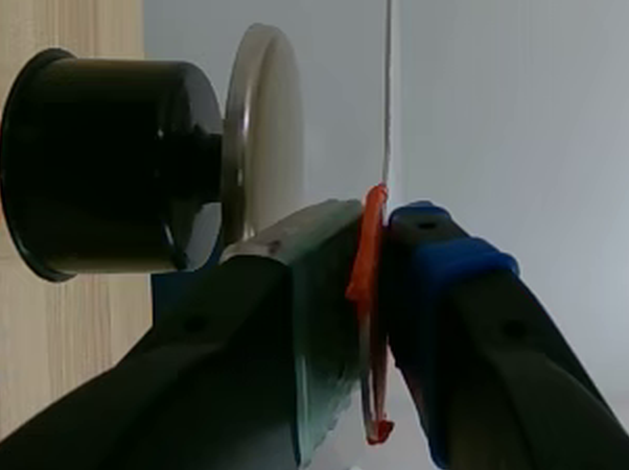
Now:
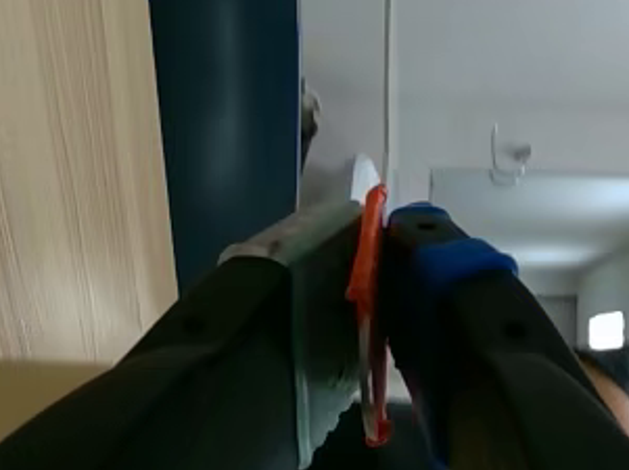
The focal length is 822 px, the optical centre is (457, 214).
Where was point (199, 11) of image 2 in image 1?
hidden
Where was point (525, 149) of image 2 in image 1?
hidden
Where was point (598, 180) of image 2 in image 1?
out of view
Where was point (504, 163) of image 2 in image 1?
hidden
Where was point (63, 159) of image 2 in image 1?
out of view
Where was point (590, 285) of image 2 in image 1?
out of view
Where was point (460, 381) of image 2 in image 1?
on the gripper
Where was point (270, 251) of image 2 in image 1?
on the gripper
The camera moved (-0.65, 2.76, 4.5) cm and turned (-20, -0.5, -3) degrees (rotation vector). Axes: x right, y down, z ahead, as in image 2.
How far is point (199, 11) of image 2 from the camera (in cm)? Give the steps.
In image 1: hidden, so can't triangulate
Estimated depth ≈ 55.3 cm
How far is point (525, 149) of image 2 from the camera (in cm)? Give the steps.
In image 1: hidden, so can't triangulate
Estimated depth ≈ 300.4 cm
